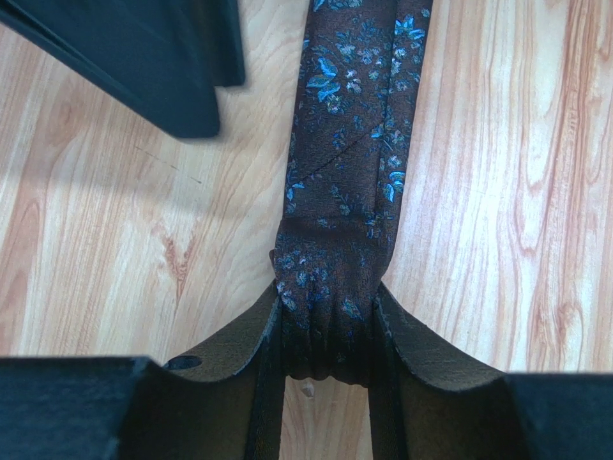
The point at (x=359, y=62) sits 15.2 cm from the camera.
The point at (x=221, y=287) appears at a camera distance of 15.8 cm.
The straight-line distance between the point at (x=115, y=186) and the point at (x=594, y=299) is 18.6 cm.
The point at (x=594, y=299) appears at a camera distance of 14.4 cm.
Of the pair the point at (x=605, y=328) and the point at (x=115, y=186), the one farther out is the point at (x=115, y=186).
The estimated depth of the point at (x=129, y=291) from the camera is 16.1 cm.
